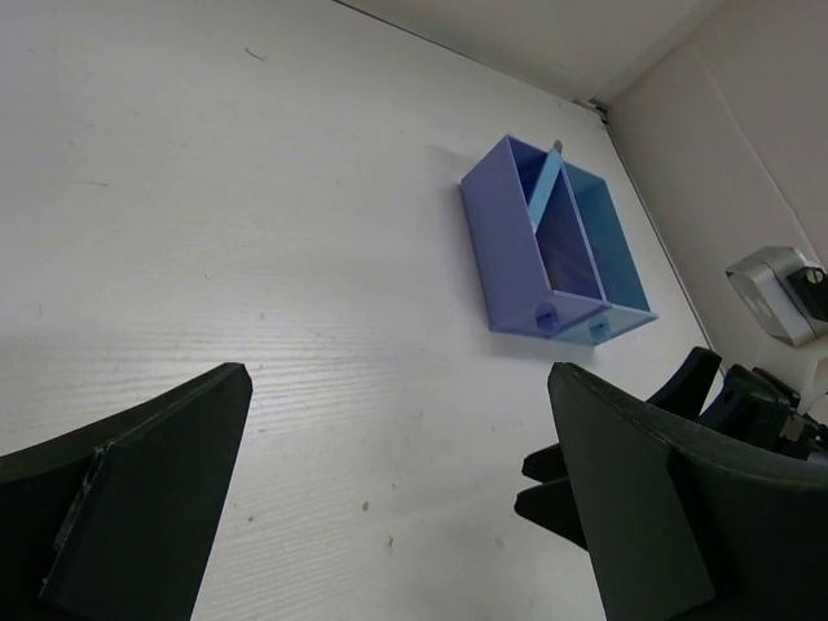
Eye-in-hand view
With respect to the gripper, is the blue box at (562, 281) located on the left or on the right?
right

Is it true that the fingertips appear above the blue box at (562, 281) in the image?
no

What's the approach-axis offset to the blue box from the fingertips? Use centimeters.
24

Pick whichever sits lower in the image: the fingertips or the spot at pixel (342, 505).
the spot at pixel (342, 505)

